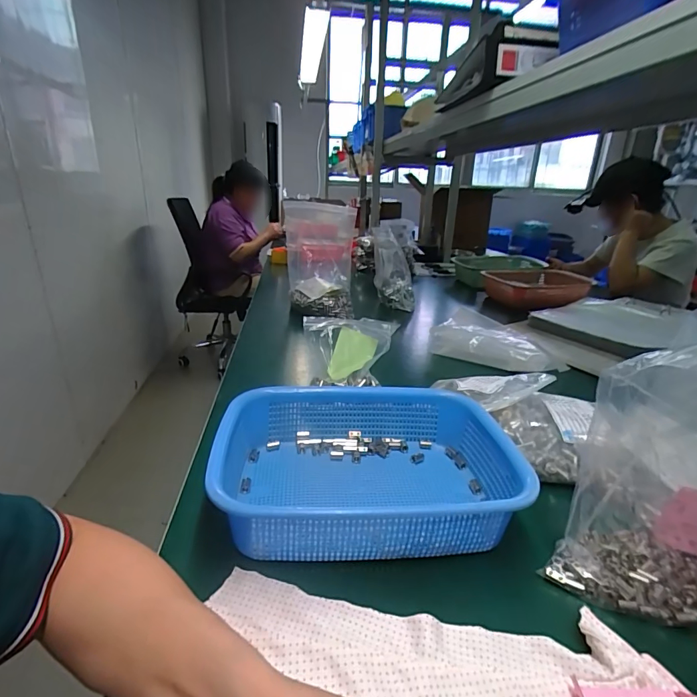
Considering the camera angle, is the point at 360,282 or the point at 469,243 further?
the point at 469,243

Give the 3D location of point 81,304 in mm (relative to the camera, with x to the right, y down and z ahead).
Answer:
(-1360, -224, 2094)

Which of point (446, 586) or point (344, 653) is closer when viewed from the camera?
point (344, 653)

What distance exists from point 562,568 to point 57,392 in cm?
239.6

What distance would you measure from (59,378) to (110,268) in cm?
61.5

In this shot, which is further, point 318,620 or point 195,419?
point 195,419

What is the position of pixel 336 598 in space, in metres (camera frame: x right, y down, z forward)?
(-0.010, 0.194, 0.319)

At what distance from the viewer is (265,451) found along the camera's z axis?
18.86 inches

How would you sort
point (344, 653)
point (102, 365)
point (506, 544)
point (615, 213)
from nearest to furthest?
point (344, 653) < point (506, 544) < point (615, 213) < point (102, 365)

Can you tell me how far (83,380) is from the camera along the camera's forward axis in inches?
84.84

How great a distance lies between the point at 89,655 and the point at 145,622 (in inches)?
1.56

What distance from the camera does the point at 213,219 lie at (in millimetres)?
2222

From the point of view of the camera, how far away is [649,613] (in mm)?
318

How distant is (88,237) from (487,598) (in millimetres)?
2293

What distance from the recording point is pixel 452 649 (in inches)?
11.26

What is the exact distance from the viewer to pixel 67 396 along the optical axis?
6.903ft

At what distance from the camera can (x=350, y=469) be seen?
1.525 feet

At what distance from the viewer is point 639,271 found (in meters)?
1.304

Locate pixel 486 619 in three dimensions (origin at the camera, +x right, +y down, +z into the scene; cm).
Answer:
(10.5, 20.5, 31.1)

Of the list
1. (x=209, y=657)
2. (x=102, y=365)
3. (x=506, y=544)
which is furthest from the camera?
(x=102, y=365)

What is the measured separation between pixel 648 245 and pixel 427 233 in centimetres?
110.3

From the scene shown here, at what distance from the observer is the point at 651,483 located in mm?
416

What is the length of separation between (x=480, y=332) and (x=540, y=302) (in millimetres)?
426
